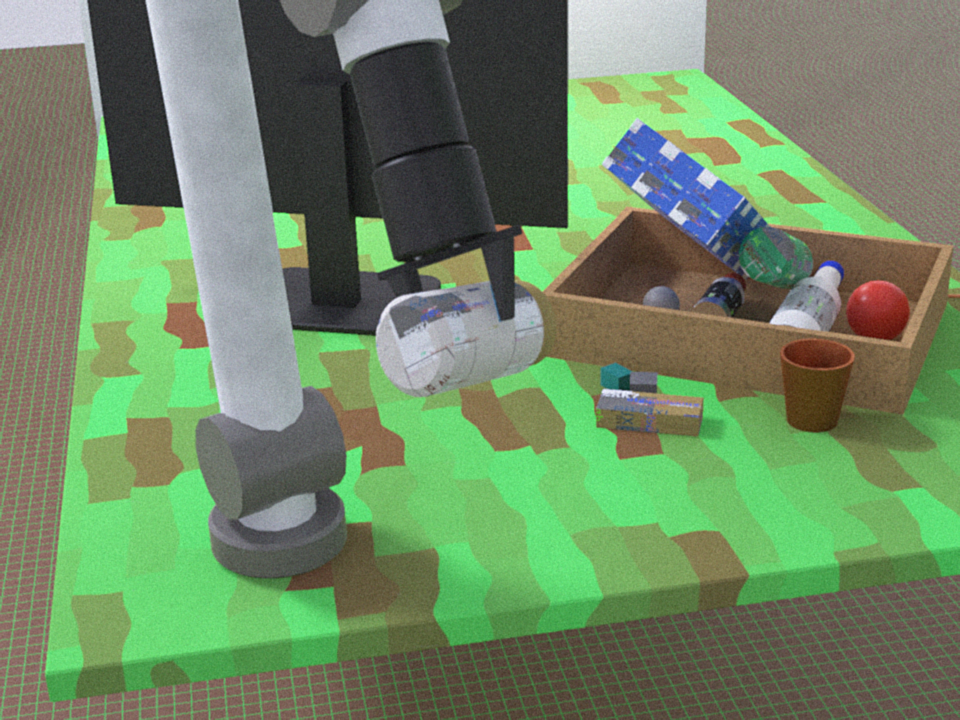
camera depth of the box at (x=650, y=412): 152 cm.
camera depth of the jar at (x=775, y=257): 164 cm.
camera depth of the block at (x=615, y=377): 160 cm.
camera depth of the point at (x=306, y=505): 132 cm.
